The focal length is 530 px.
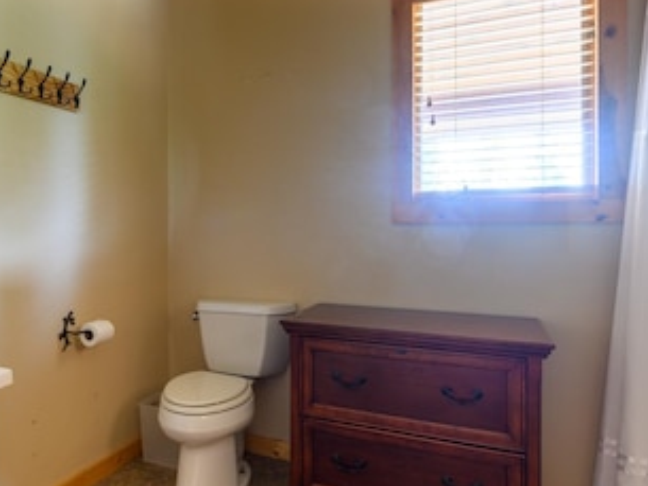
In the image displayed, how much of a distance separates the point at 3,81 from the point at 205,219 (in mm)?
1187

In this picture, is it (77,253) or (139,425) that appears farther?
(139,425)

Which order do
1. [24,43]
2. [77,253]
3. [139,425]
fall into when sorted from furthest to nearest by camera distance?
[139,425], [77,253], [24,43]

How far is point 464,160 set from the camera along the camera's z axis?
7.61ft

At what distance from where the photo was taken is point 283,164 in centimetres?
246

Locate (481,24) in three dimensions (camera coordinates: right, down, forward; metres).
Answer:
(0.57, -0.86, 2.29)

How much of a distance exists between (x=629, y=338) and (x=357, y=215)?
98cm

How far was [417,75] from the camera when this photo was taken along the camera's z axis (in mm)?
2337

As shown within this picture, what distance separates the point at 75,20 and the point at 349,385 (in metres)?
1.75

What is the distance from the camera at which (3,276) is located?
1.62 m

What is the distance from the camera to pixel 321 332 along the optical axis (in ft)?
6.40

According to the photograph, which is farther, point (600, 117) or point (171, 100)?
point (171, 100)

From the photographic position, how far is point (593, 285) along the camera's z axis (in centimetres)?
223

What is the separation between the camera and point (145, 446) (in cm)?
231

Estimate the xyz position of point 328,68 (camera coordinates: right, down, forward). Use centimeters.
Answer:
(-1, -77, 240)

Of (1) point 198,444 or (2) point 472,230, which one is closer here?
(1) point 198,444

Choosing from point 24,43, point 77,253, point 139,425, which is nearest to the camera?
point 24,43

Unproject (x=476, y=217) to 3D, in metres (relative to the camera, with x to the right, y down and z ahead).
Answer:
(0.54, -0.10, 2.29)

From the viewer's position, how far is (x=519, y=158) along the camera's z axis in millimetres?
2279

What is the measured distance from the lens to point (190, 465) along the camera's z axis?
1942mm

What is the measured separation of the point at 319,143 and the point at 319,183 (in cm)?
18

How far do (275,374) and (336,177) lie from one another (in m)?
0.92

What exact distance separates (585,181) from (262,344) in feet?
4.40
